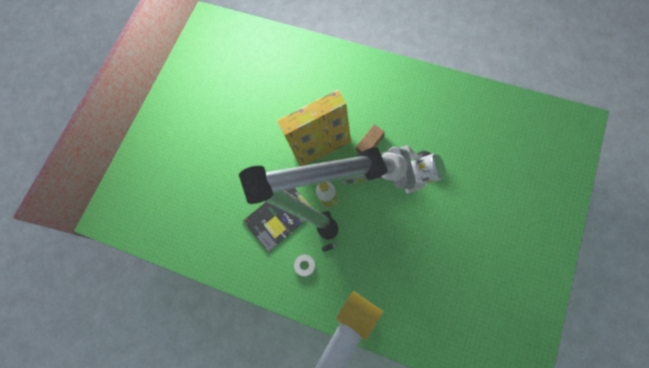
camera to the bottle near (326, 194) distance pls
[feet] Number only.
4.3

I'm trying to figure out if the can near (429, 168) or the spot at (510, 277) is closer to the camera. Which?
can near (429, 168)

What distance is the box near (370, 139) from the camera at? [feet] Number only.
4.8

